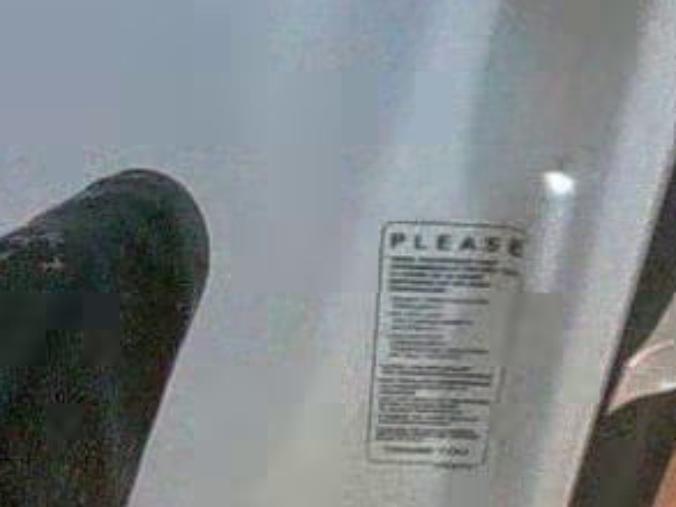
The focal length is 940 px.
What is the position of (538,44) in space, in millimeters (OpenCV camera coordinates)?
(40, -41, 181)

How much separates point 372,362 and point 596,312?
0.201 feet

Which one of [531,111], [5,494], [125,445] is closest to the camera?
[5,494]

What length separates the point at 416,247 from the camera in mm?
211

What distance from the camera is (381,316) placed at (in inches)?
8.72

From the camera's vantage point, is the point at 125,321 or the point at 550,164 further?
the point at 550,164

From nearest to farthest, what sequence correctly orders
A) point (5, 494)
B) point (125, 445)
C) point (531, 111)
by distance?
point (5, 494), point (125, 445), point (531, 111)

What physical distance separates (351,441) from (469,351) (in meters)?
0.04

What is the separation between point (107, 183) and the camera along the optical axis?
98 mm

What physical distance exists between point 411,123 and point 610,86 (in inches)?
1.69

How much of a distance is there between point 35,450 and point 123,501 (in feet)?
0.07

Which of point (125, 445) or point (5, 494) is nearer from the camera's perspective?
point (5, 494)

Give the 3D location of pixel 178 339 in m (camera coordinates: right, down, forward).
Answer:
(-0.016, 0.009, 0.102)

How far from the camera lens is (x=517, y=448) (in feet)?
0.75

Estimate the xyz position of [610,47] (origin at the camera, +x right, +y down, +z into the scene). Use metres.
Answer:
(0.051, -0.039, 0.171)

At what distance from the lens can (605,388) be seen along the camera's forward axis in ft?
0.68

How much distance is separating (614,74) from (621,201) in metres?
0.02

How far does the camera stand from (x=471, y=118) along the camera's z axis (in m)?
0.19

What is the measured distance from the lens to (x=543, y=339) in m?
0.21

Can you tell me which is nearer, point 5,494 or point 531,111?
point 5,494

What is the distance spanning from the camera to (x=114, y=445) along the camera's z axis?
0.08m

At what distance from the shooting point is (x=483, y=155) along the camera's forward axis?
19.7 cm

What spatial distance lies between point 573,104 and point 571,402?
0.211 ft
